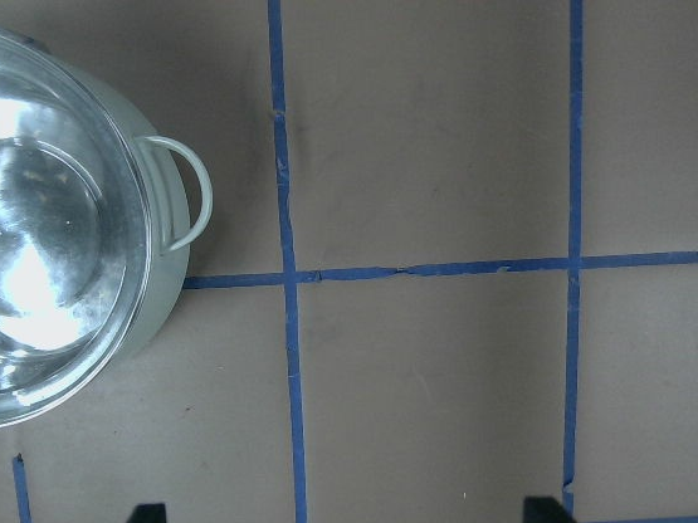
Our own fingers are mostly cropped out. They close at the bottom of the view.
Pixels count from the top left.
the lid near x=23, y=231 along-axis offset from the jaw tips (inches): 11.1
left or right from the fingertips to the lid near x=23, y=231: left
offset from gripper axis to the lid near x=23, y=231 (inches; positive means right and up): (-8.5, 3.1)
